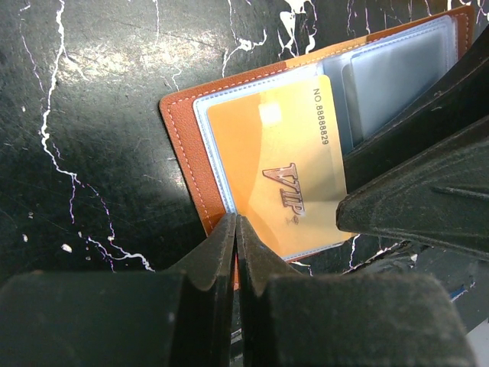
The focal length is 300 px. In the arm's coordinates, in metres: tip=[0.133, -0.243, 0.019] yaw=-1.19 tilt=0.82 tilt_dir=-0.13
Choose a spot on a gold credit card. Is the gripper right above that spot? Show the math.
Gold credit card: at (277, 138)
Going straight down, the gripper lands at: (229, 219)
Offset right in the image ≈ 0.018 m
Offset up in the image ≈ 0.041 m
Image right, in the arm's axes = (cos(yaw), sin(yaw)) = (cos(-1.19), sin(-1.19)) = (0.372, -0.928)
Image up, in the arm's axes = (-sin(yaw), cos(yaw)) = (0.928, 0.372)
Move = offset right × image right + offset up × image up = 0.018 × (0.372, -0.928) + 0.041 × (0.928, 0.372) = (0.045, -0.001) m
New position = tip + move = (0.133, -0.243) + (0.045, -0.001) = (0.178, -0.244) m
Length of the move = √(0.045² + (-0.001)²) = 0.045 m
Lined up (within 0.02 m)? 0.045 ≥ 0.02, so no
